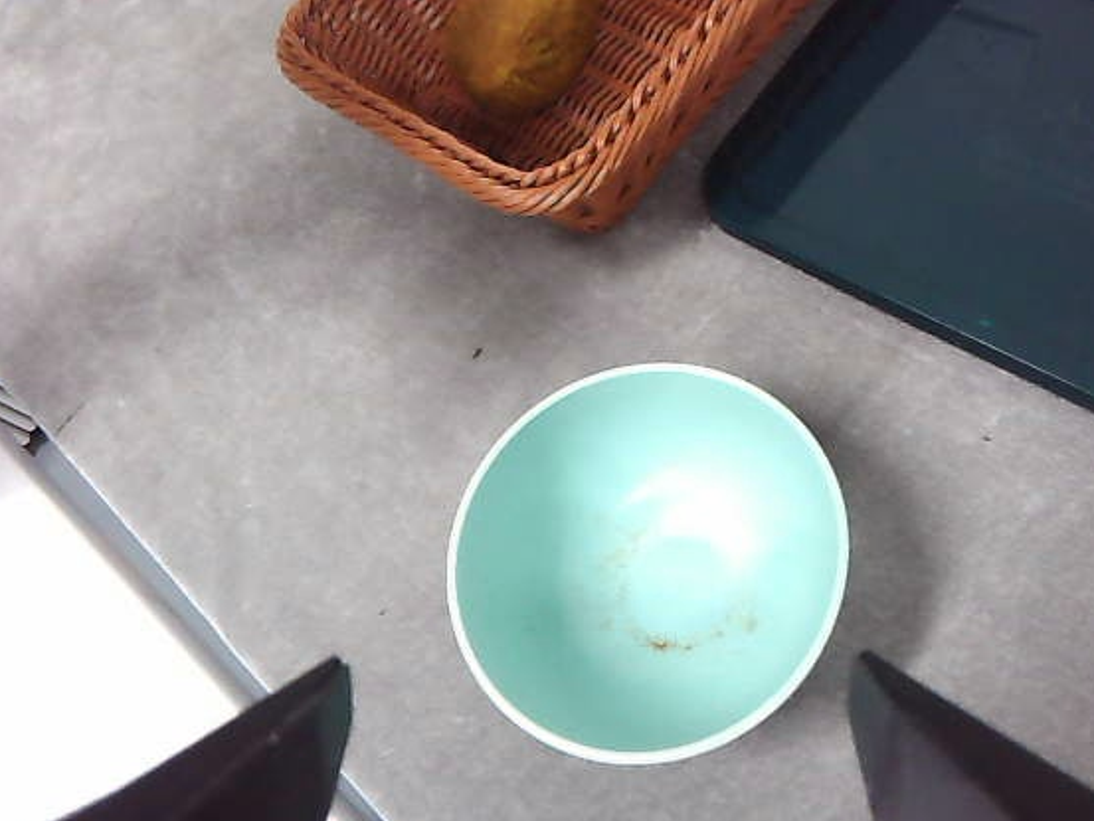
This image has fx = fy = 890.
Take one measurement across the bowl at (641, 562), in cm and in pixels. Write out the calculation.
True size ≈ 11.9 cm
Opposite edges: (648, 364), (648, 764)
Apparent size = 764 - 364 = 400 px
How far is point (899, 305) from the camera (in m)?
0.32
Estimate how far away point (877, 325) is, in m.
0.32
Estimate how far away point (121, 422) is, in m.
0.42
